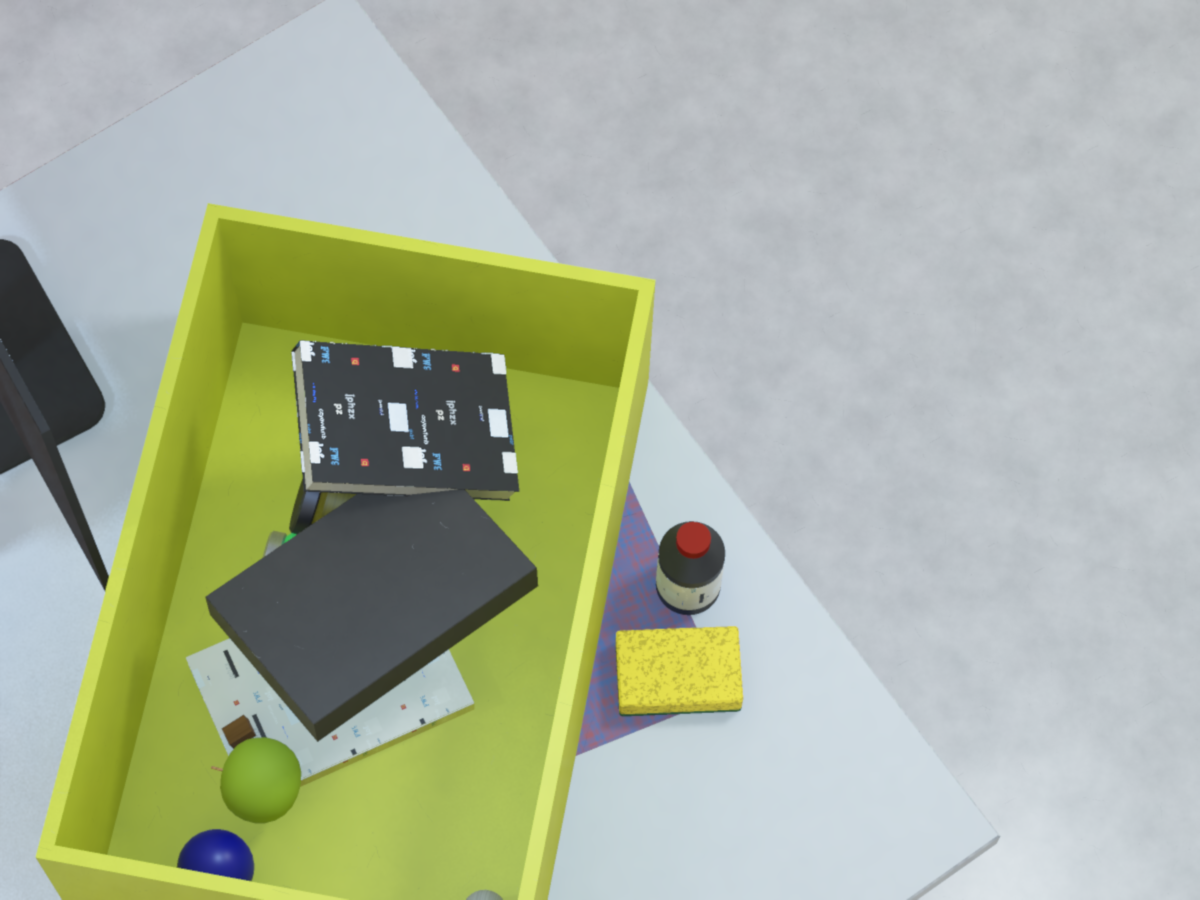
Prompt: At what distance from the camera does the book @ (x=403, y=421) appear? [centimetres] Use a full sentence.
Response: In camera coordinates, the book @ (x=403, y=421) has a depth of 258 cm.

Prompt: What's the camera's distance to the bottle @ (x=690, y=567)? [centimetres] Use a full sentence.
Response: The image puts the bottle @ (x=690, y=567) at a depth of 264 cm.

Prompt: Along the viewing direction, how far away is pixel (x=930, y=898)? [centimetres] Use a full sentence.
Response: Pixel (x=930, y=898) has a depth from the camera of 333 cm.

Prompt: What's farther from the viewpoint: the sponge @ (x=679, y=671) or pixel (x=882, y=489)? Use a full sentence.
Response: Measured from the camera, the farther of the sponge @ (x=679, y=671) and pixel (x=882, y=489) is pixel (x=882, y=489).

